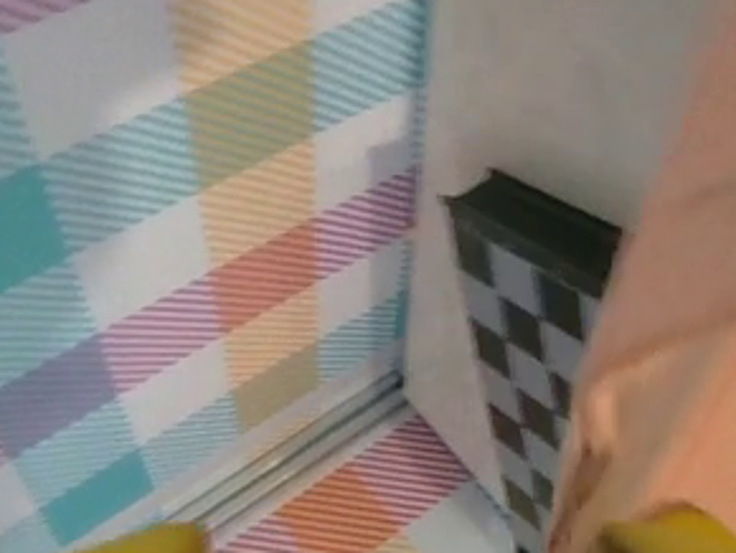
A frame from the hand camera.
Input: Which of the surface at (298, 254) and the surface at (691, 11) is at the front, depth-wise?
Output: the surface at (691, 11)
Input: Does the surface at (488, 369) lie beyond 50 centimetres of the camera? Return a boolean.
Output: true
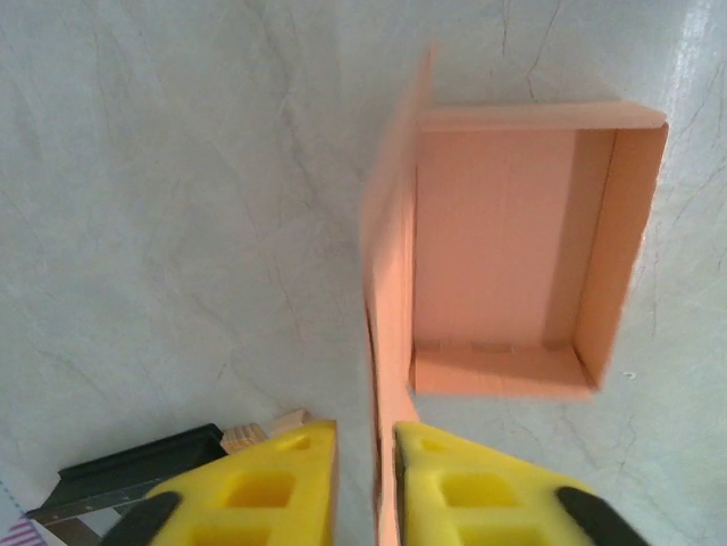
Input: Which of the surface at (464, 448) and the surface at (131, 124) is at the front, depth-wise?
Output: the surface at (464, 448)
Input: Does the surface at (523, 69) lie beyond 10 centimetres of the camera? Return a boolean.
Output: true
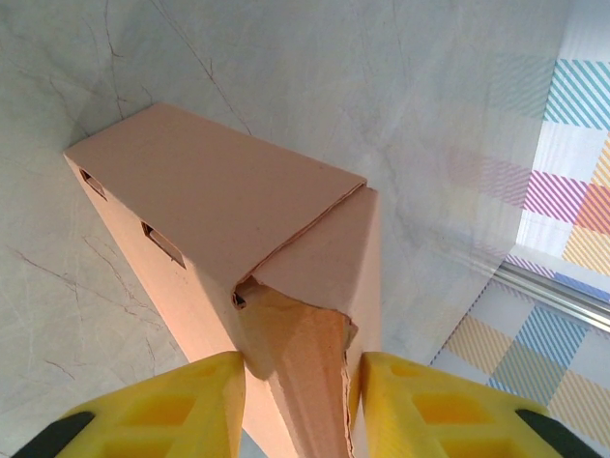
Input: Which of the surface at (443, 114) and the surface at (112, 257) is at the front, depth-wise?
Output: the surface at (112, 257)
Input: Does the surface at (156, 296) lie beyond 7 centimetres of the camera? Return a boolean.
Output: true
